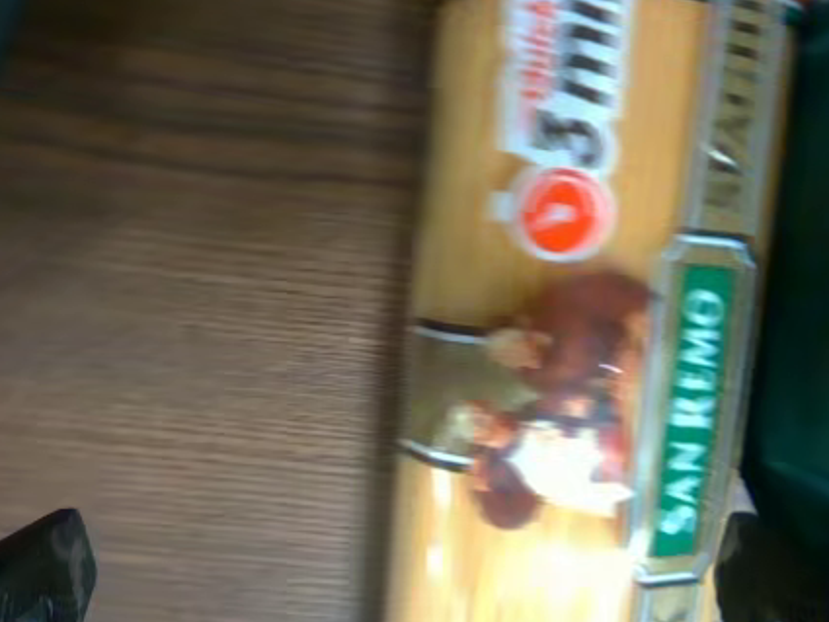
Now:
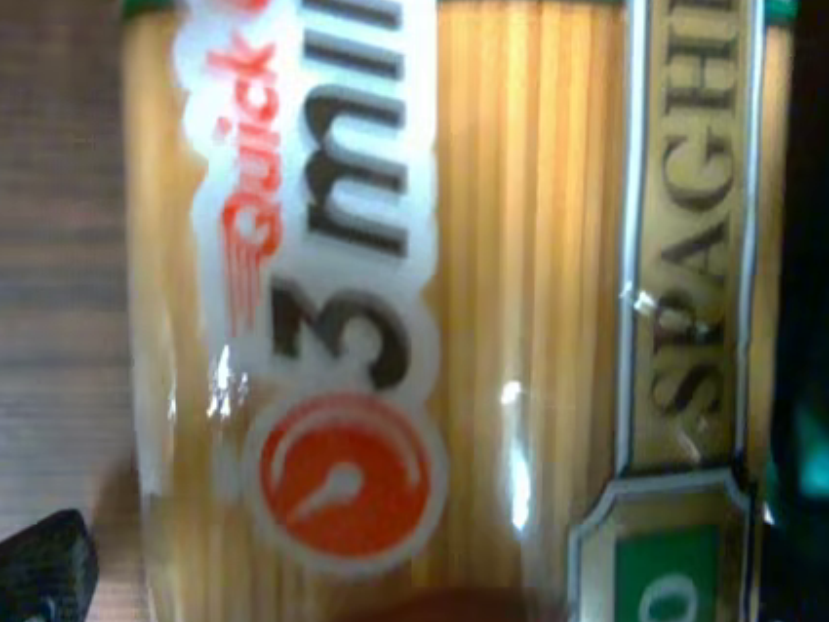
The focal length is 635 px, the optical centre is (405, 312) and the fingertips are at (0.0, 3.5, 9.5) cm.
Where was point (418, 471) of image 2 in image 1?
[598, 213]
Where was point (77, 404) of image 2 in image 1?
[354, 202]
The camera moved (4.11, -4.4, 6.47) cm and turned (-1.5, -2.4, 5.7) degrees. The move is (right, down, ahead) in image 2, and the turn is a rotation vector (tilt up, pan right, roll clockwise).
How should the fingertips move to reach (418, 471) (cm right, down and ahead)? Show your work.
In image 1: (598, 213)
Lens distortion: small
With the camera's turn undone = (598, 213) rotated by (1.5, 2.4, -5.7) degrees = (617, 174)
Parallax in y = 174 - 471 = -297 px
Pixels from centre = 174 - 312 = -138 px
Depth = (focal length * move down - pixels from centre * move ahead) / parallax = (635 * (-4.4) - (-138) * 6.47) / (-297) = (-2794 - (-892.86)) / (-297) = -1901.14 / (-297) = 6.4 cm
Right of the camera = (x - centre x) * depth / focal length = (418 - 405) * 6.4 / 635 = 0.1 cm
Down from the camera = (y - centre y) * depth / focal length = (471 - 312) * 6.4 / 635 = 1.6 cm
From the fingertips = (right, down, depth) - fingertips = (0.1, 1.6, 6.4) - (0.0, 3.5, 9.5) = (0.1, -1.9, -3.1) cm
Between the fingers? no
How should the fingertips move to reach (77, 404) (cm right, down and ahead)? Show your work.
In image 1: (354, 202)
Lens distortion: small
With the camera's turn undone = (354, 202) rotated by (1.5, 2.4, -5.7) degrees = (369, 189)
Parallax in x = 369 - 77 = 292 px
Pixels from centre = 369 - 405 = -36 px
Depth = (focal length * move right - pixels from centre * move ahead) / parallax = (635 * 4.11 - (-36) * 6.47) / 292 = (2609.85 - (-232.92)) / 292 = 2842.77 / 292 = 9.7 cm
Right of the camera = (x - centre x) * depth / focal length = (77 - 405) * 9.7 / 635 = -5.0 cm
Down from the camera = (y - centre y) * depth / focal length = (404 - 312) * 9.7 / 635 = 1.4 cm
From the fingertips = (right, down, depth) - fingertips = (-5.0, 1.4, 9.7) - (0.0, 3.5, 9.5) = (-5.0, -2.1, 0.2) cm
Between the fingers? no
